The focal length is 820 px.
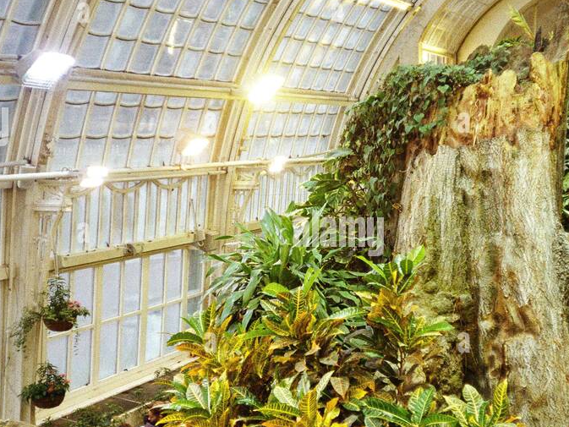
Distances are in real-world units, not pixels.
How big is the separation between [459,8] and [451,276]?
12.5 m

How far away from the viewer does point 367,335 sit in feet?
19.7

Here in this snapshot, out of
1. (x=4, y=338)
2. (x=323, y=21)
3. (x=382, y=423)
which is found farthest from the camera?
(x=323, y=21)

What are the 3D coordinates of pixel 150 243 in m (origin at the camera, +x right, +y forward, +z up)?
(-2.07, 12.86, -0.48)

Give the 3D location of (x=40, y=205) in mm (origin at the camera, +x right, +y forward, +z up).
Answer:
(-2971, 10220, 80)

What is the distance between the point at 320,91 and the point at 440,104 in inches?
419

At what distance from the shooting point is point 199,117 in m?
13.8

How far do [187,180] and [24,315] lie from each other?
4325 millimetres

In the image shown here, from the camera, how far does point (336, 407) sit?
17.0 ft

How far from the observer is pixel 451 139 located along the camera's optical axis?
20.6ft

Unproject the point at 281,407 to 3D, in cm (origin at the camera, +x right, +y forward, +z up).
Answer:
(-2, 508, -122)

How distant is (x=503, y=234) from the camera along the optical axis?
5.83m

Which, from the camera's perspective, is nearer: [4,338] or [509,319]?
[509,319]

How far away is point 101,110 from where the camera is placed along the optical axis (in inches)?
464

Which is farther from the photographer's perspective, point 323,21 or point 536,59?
point 323,21

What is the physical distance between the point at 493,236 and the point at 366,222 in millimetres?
1496

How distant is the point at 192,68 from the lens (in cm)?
1310

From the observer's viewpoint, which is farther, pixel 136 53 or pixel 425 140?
pixel 136 53

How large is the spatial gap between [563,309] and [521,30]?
42.1 feet

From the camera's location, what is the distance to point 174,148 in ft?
44.3

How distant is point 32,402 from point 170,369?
311 centimetres

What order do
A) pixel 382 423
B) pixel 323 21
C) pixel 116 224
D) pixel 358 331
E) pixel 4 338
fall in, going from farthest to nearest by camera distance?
pixel 323 21 > pixel 116 224 > pixel 4 338 > pixel 358 331 > pixel 382 423

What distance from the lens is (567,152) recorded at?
25.4 feet
